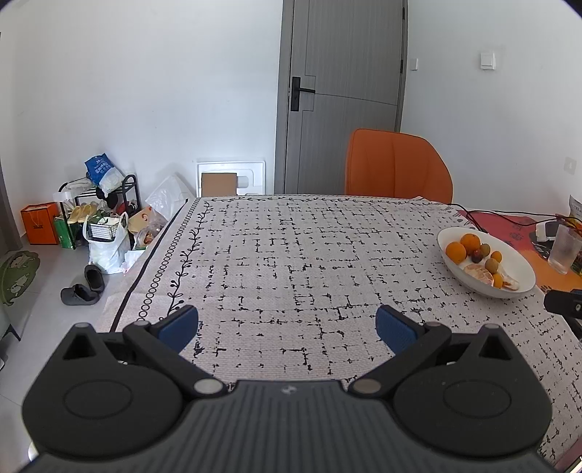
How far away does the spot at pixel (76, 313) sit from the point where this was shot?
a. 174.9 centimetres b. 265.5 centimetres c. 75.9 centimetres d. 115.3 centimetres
d
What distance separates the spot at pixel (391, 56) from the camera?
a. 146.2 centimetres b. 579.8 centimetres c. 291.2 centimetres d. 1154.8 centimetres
a
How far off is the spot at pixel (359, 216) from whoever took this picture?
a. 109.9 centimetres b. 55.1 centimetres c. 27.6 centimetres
b
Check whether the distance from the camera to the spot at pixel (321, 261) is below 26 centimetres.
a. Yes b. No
b
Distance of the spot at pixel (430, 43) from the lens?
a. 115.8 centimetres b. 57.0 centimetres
a
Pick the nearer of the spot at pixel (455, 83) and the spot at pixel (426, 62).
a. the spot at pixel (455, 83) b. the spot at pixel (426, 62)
a
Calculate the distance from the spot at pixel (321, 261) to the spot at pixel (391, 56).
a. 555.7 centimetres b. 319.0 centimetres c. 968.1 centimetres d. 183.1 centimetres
d
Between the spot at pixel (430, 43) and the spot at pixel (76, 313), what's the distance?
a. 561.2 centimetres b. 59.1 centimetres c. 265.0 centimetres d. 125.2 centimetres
c
